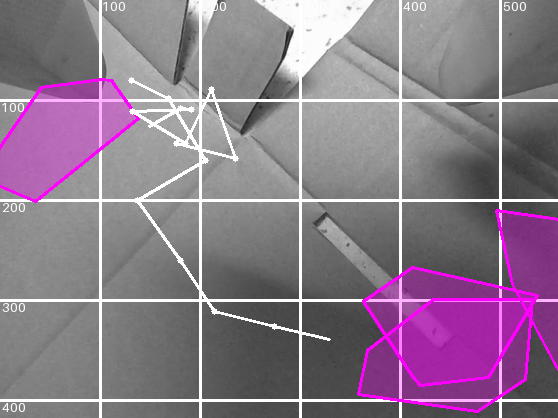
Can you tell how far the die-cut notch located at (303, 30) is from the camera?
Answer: 0.152 m
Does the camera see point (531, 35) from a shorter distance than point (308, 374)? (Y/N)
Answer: Y
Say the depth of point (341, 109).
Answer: 0.136 m
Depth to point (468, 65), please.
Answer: 0.082 m
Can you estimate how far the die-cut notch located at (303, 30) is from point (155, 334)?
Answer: 0.148 m
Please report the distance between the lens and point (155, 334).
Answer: 0.141 m
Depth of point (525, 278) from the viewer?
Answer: 0.101 m
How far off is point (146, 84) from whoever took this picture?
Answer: 0.181 m
